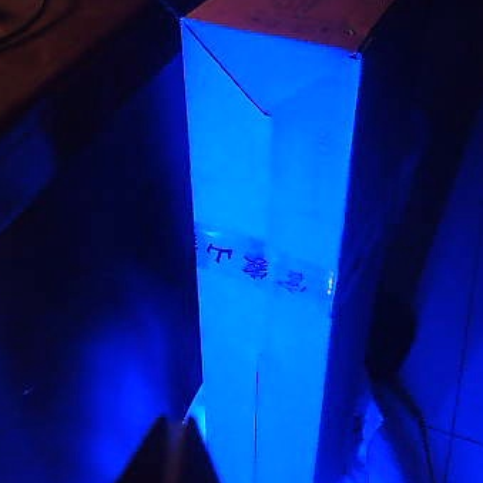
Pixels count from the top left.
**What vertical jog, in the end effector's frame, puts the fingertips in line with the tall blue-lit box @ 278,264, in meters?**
down 0.215 m

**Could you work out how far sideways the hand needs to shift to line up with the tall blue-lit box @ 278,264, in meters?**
right 0.033 m

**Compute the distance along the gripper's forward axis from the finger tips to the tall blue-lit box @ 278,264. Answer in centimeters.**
30.2 cm

